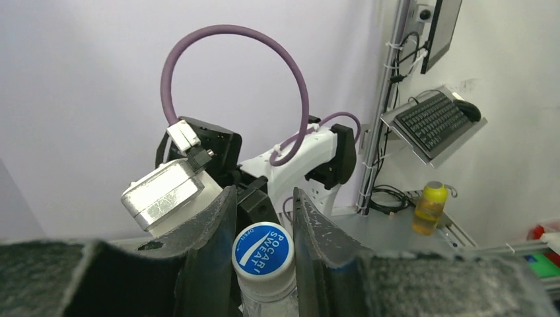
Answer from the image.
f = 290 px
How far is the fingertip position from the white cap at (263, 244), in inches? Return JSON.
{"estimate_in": 1.2}
